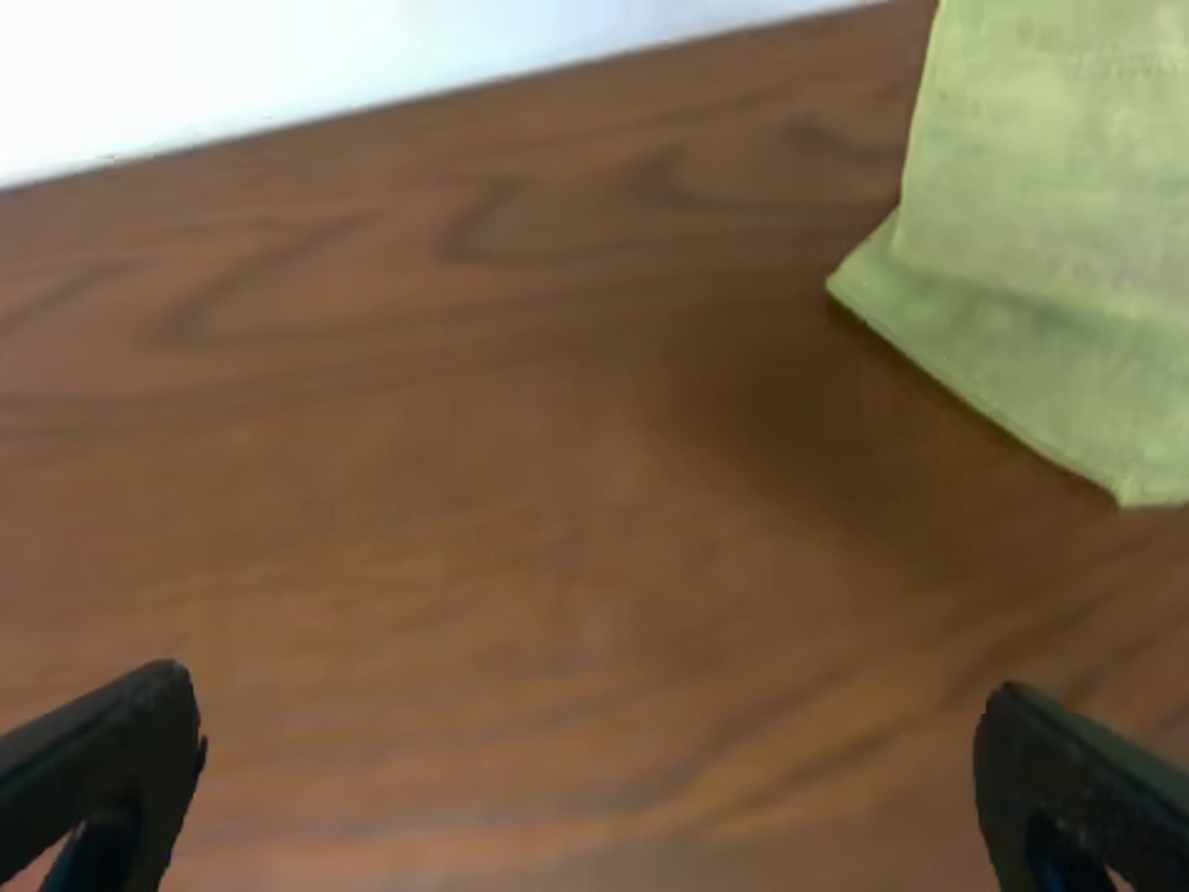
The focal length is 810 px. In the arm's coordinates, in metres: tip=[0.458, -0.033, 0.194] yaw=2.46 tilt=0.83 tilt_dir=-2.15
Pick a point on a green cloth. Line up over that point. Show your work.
Green cloth: at (1115, 271)
Going straight down, the gripper lands at: (646, 765)
Error right in the picture: about 0.184 m
Error up in the picture: about 0.175 m
Picture right, in the arm's axes = (cos(yaw), sin(yaw)) = (cos(2.46), sin(2.46)) = (-0.777, 0.630)
Picture up, in the arm's axes = (-sin(yaw), cos(yaw)) = (-0.630, -0.777)
Move = error right * picture right + error up * picture up = 0.184 * (-0.777, 0.630) + 0.175 * (-0.630, -0.777) = (-0.253, -0.020) m
New position = tip + move = (0.458, -0.033) + (-0.253, -0.020) = (0.205, -0.053) m
Length of the move = sqrt((-0.253)^2 + (-0.020)^2) = 0.254 m
Already lined up (within 0.02 m)? 0.254 >= 0.02, so no
